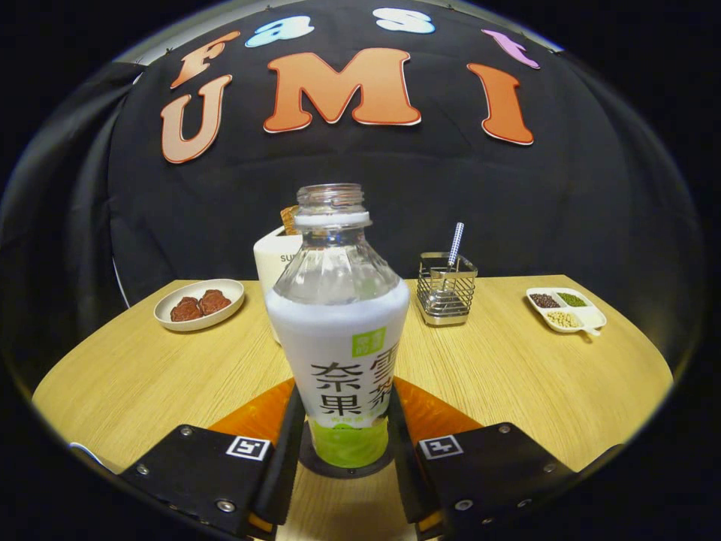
Is the distance from the camera to the surface at (x=142, y=219) greater than the distance to the surface at (x=245, y=421)? (Y/N) Y
For the uncapped bottle seen at (x=341, y=330) and the worktop seen at (x=520, y=368), whose distance to the camera is larger? the worktop
Any idea how far the uncapped bottle seen at (x=341, y=330) is from the orange coaster seen at (x=432, y=413)? A rough figure will do. Don't use digits. seven centimetres
Of the orange coaster seen at (x=432, y=413) and the cup seen at (x=273, y=263), which is a longer way from the camera? the cup
